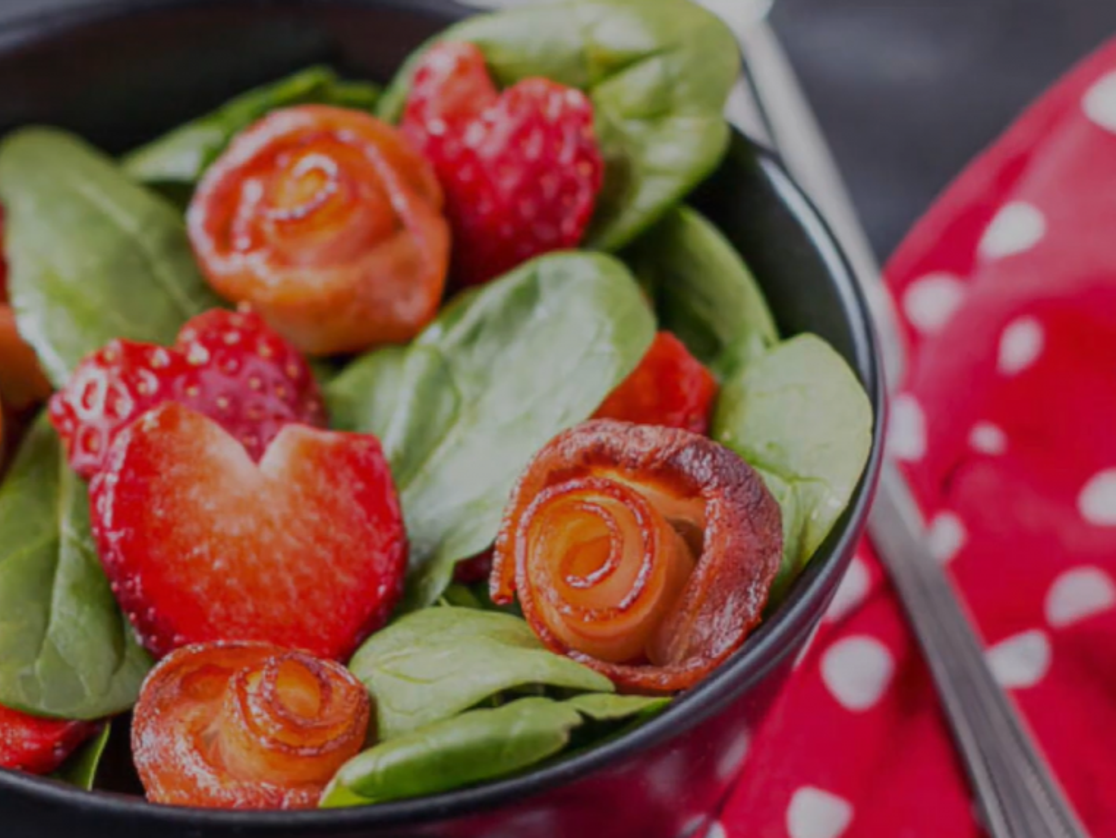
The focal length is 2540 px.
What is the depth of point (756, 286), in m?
0.31
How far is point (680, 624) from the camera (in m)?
0.26
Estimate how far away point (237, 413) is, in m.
0.29
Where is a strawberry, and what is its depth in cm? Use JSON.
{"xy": [249, 534], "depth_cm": 27.5}
